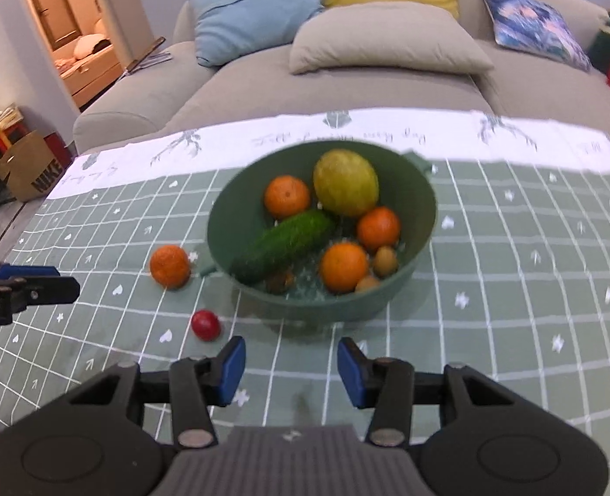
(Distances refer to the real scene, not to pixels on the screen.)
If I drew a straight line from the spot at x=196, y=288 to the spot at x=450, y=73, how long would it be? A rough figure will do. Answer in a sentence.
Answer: In the real scene, the spot at x=196, y=288 and the spot at x=450, y=73 are separated by 674 mm, point to point.
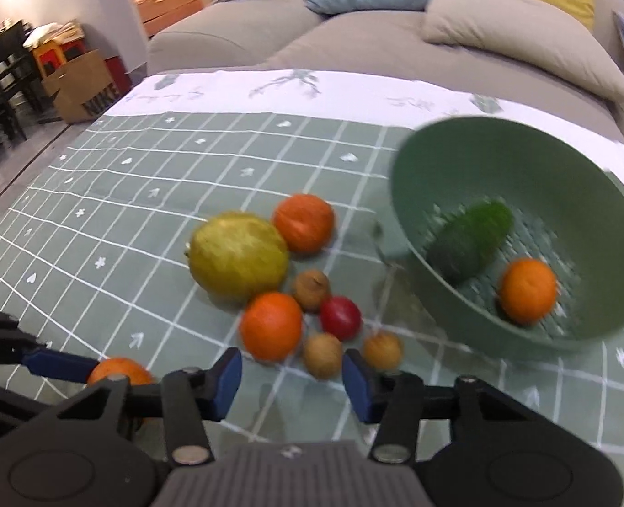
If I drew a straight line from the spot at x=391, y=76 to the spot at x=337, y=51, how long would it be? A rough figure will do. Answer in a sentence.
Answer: In the real scene, the spot at x=391, y=76 and the spot at x=337, y=51 are separated by 149 mm, point to point.
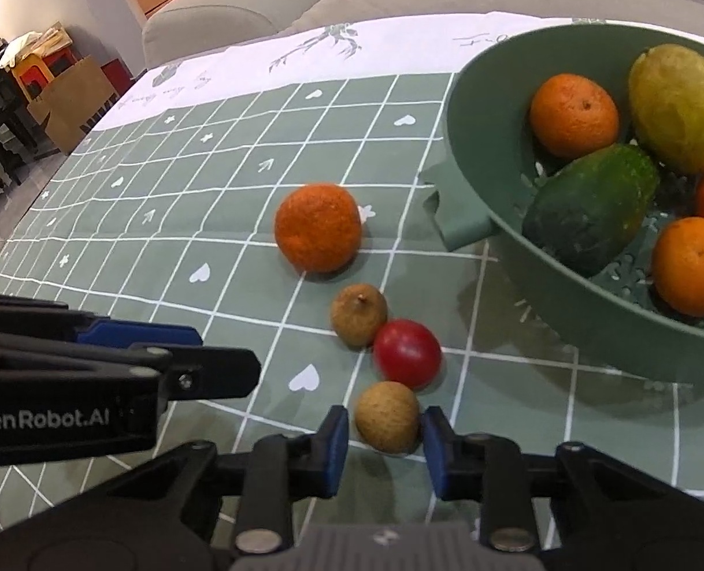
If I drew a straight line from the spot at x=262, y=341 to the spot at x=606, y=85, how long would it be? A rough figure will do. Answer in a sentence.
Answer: In the real scene, the spot at x=262, y=341 and the spot at x=606, y=85 are separated by 234 mm, point to point.
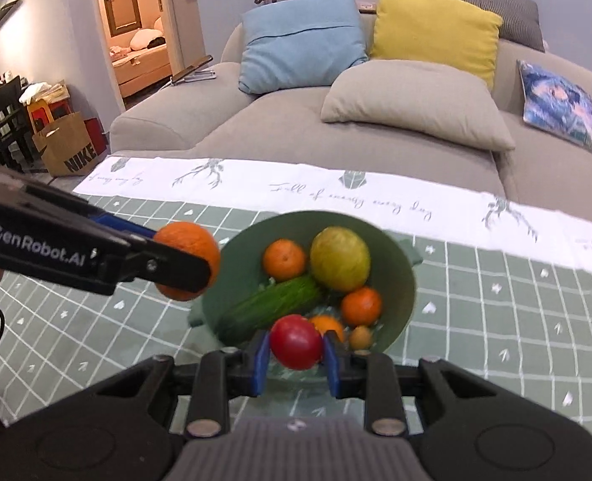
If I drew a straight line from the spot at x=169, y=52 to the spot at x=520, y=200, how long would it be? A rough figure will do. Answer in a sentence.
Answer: In the real scene, the spot at x=169, y=52 and the spot at x=520, y=200 are separated by 3046 mm, point to point.
